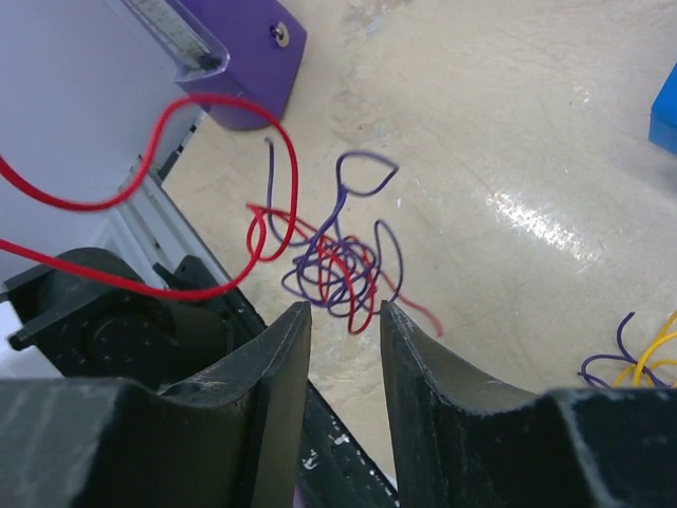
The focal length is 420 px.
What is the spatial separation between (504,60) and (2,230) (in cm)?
54.4

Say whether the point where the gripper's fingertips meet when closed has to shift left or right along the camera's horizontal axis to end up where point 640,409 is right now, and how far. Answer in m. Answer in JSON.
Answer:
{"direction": "right", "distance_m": 0.024}

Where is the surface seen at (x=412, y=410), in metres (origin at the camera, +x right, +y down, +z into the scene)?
(0.012, 0.027, 0.076)

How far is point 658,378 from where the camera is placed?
0.650ft

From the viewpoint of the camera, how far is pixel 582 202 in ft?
0.771

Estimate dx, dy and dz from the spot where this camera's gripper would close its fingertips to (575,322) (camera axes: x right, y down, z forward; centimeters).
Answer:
(12.5, 1.5, 7.3)

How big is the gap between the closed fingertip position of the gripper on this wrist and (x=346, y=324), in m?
0.155

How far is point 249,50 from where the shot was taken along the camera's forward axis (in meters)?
0.356

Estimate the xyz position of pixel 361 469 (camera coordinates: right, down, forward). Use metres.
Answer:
(0.009, 0.135, 0.267)

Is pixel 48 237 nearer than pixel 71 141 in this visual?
No

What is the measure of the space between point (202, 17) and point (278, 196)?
15.2cm

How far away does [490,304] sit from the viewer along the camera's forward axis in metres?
0.250

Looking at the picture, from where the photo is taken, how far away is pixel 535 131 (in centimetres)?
26.0

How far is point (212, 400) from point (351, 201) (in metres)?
0.272

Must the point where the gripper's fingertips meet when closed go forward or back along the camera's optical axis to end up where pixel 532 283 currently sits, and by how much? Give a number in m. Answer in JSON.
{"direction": "forward", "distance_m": 0.090}

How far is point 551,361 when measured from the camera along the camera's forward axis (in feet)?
0.737

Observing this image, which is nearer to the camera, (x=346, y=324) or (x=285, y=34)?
(x=346, y=324)

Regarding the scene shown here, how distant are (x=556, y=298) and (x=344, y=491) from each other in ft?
0.589

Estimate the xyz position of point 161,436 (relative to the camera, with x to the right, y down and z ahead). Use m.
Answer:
(-0.018, 0.017, 0.041)

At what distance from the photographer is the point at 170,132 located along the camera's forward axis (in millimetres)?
518

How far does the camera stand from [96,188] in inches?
20.02

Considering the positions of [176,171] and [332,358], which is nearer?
[332,358]

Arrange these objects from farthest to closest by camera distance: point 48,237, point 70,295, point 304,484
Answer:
point 48,237 → point 304,484 → point 70,295

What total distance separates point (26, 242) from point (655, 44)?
62.4 centimetres

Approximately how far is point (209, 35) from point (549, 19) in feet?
0.830

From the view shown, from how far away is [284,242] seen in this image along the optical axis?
35.3 centimetres

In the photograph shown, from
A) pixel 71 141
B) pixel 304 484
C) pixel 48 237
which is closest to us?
pixel 304 484
